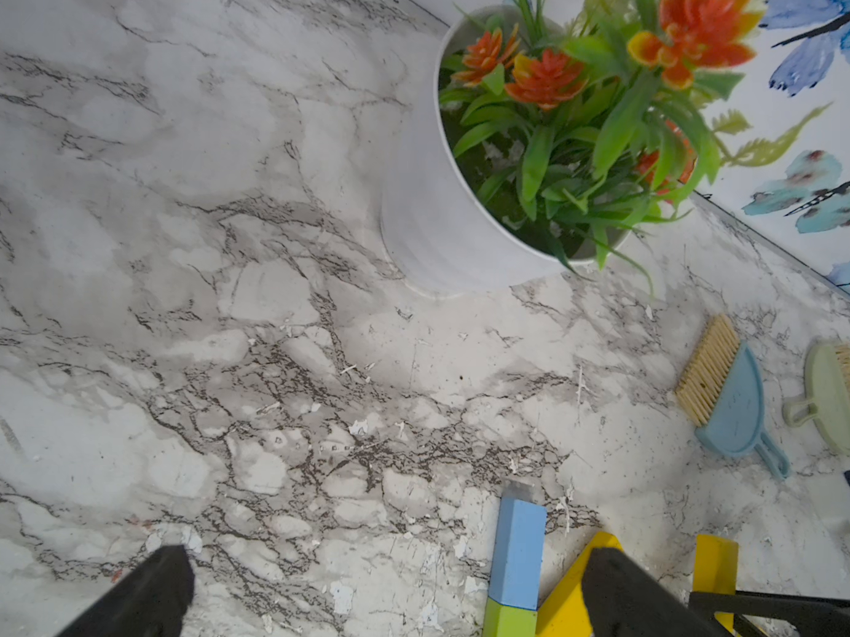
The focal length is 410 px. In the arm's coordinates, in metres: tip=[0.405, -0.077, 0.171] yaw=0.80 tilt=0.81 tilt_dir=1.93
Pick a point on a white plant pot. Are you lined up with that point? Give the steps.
White plant pot: at (454, 252)
Where the gripper would land, going straight down: (272, 490)
Offset right in the image ≈ 0.072 m
Offset up in the image ≈ 0.114 m
Image right, in the arm's axes = (cos(yaw), sin(yaw)) = (cos(0.80), sin(0.80)) = (0.697, 0.717)
Image up, in the arm's axes = (-sin(yaw), cos(yaw)) = (-0.717, 0.697)
Move = offset right * image right + offset up * image up = 0.072 * (0.697, 0.717) + 0.114 * (-0.717, 0.697) = (-0.032, 0.131) m
Target = tip + move = (0.405, -0.077) + (-0.032, 0.131) = (0.373, 0.054) m
Length of the move = sqrt((-0.032)^2 + 0.131^2) = 0.135 m
Lined up (within 0.02 m)? 0.135 >= 0.02, so no
